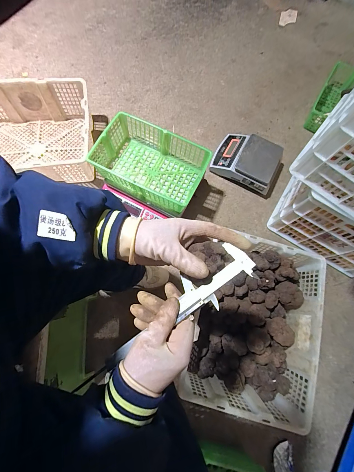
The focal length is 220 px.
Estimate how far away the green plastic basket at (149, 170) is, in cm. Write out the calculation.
Edges: (98, 136), (197, 187)
True span ≈ 36.5 cm
Span in the image = √((197 − 98)² + (187 − 136)²) = 111 px
Depth = focal length × true span ÷ span in the image = 220 × 36.5 ÷ 111 = 72.3 cm
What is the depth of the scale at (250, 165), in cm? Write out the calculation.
Edges: (217, 147), (277, 176)
True span ≈ 26.4 cm
Span in the image = √((277 − 217)² + (176 − 147)²) = 67 px
Depth = focal length × true span ÷ span in the image = 220 × 26.4 ÷ 67 = 86.7 cm
